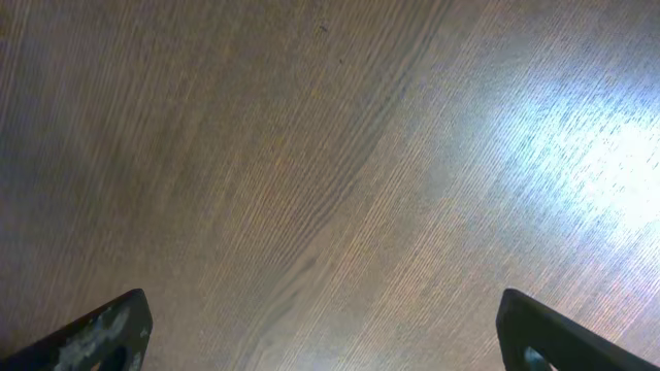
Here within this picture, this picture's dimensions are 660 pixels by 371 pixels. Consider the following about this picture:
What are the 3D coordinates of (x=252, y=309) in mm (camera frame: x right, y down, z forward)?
(-68, 114, 304)

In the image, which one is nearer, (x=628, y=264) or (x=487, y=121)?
(x=487, y=121)

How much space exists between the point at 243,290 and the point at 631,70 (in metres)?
0.36

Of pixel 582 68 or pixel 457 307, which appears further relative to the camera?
pixel 457 307

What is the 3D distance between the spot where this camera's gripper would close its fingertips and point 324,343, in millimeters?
245

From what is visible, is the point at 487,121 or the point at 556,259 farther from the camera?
the point at 556,259

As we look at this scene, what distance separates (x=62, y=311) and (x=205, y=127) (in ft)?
0.74

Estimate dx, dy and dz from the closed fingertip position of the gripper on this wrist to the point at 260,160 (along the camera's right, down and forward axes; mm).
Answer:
(-53, -54, 174)

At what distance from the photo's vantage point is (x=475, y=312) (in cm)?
30.2

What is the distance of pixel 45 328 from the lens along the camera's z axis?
0.31 metres

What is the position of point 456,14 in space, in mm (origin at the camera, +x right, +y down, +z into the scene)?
(94, -123, 241)

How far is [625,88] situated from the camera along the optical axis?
0.827ft

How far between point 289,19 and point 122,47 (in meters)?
0.13

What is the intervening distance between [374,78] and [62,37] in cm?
23.6

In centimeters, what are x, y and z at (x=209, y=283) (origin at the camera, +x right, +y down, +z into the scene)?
(-10.5, 8.9, 29.8)

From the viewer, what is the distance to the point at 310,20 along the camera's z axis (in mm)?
243

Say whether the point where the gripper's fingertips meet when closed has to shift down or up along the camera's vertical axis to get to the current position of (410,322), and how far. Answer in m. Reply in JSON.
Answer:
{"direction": "down", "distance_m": 0.091}

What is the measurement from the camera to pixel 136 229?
286mm

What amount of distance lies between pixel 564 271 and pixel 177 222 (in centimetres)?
33.8

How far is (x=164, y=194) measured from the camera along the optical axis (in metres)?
0.28

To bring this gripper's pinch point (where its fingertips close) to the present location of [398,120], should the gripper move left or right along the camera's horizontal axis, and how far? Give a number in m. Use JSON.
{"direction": "right", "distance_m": 0.056}

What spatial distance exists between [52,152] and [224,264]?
16.7 cm

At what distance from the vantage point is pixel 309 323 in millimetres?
306

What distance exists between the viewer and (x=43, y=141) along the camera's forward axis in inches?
10.55

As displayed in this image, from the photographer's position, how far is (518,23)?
24.2 centimetres
